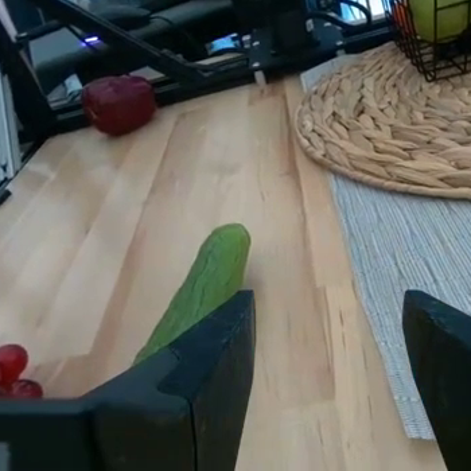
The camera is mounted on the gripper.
Measured along the approach axis, the fingertips are short of the basket seen at <468, 28> by 328 mm.
From the end effector fingertips to the cucumber seen at <211, 284> it is 134 mm.
The lateral shift required before the jaws line up with the basket seen at <468, 28> is 143 mm right.
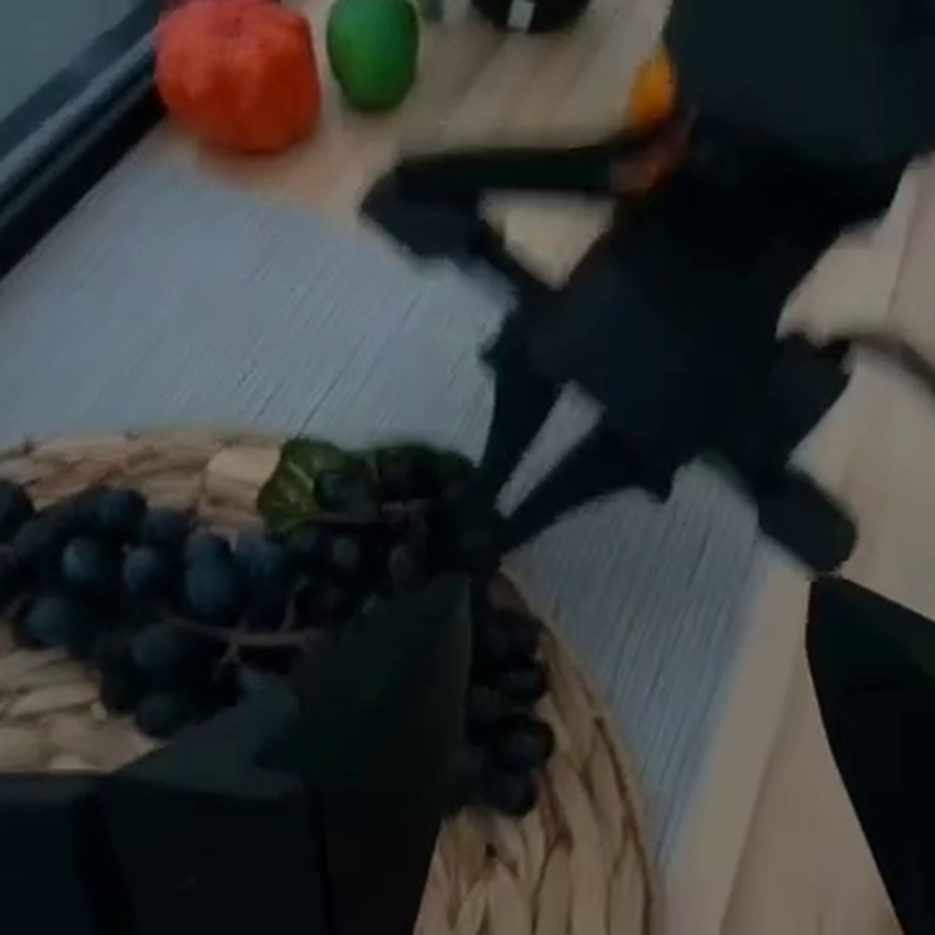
Measured along the approach axis, the fingertips are short of the leaf seen at <289, 510> by 164 mm.
The lateral shift required before the jaws line up with the leaf seen at <289, 510> is 106 mm left.
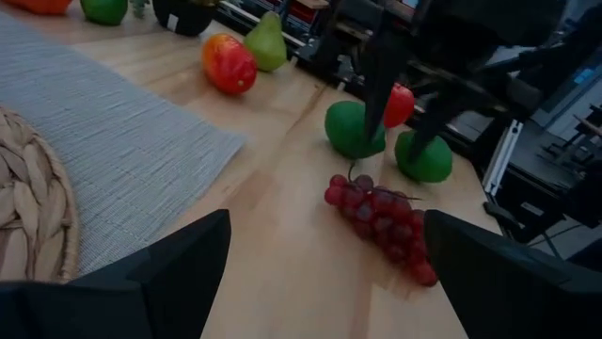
Measured along the approach axis, the fingertips are short of the green pear seen at <264, 40> by 432 mm.
The lateral shift required before the jaws line up with the green pear seen at <264, 40> is 73 mm left.
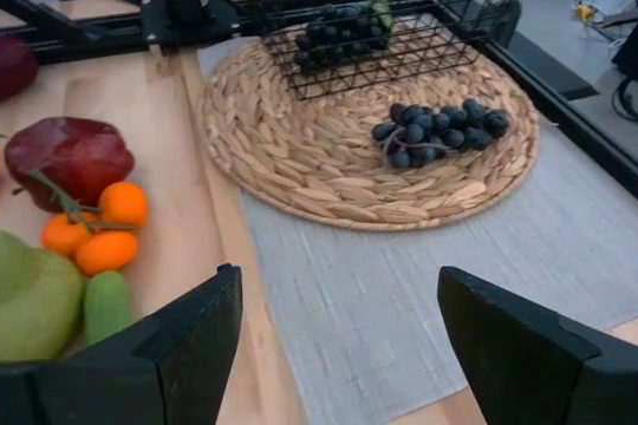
Measured along the approach axis, the fingertips are short of the pear seen at <10, 305> by 89 mm.
The lateral shift required before the jaws line up with the cucumber seen at <106, 291> is 147 mm left.
